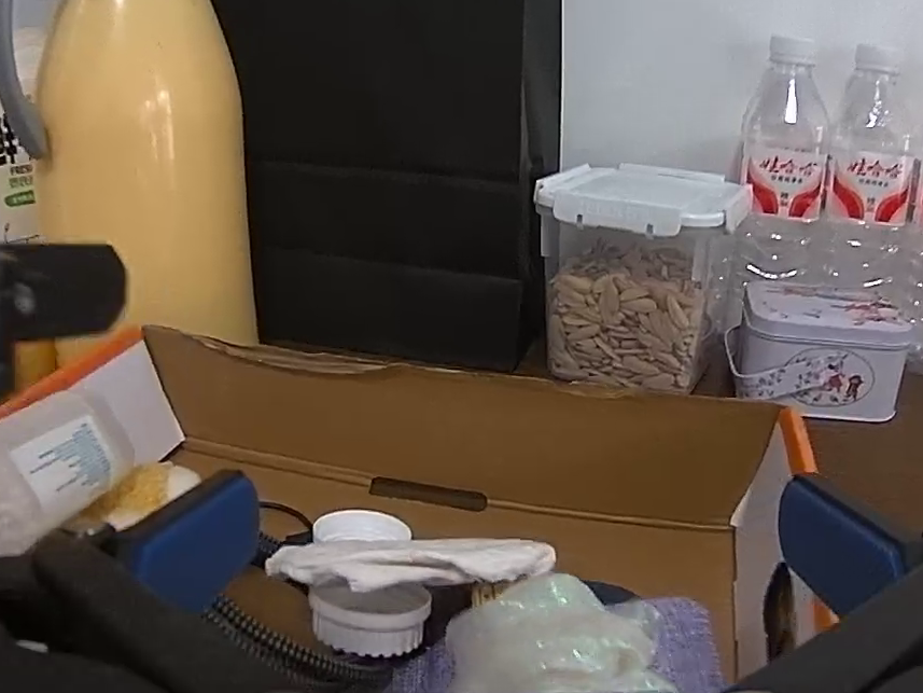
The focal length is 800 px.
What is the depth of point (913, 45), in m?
0.512
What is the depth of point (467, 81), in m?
0.481
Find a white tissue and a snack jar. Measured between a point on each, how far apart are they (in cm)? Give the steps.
White tissue: pixel (451, 558), depth ≈ 24.8 cm
Snack jar: pixel (637, 243), depth ≈ 46.5 cm
Difference across the image ≈ 14.4 cm
Depth difference = 46.5 - 24.8 = 21.7 cm
Total distance = sqrt(difference across the image^2 + depth difference^2) = sqrt(14.4^2 + 21.7^2) = 26.0 cm
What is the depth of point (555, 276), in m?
0.497
